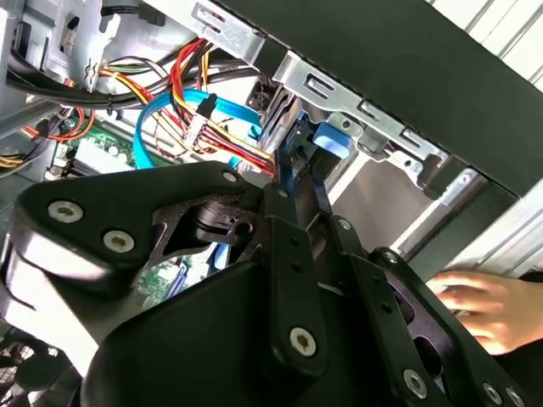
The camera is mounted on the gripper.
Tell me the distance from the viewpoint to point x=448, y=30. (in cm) ~11.5 cm.
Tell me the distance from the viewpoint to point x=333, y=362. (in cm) ~7.2 cm.
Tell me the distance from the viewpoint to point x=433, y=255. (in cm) ~16.4 cm.
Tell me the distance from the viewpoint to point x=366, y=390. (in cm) ~7.0 cm.
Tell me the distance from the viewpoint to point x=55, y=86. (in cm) ~21.8 cm.
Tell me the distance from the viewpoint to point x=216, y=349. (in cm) ~6.3 cm.
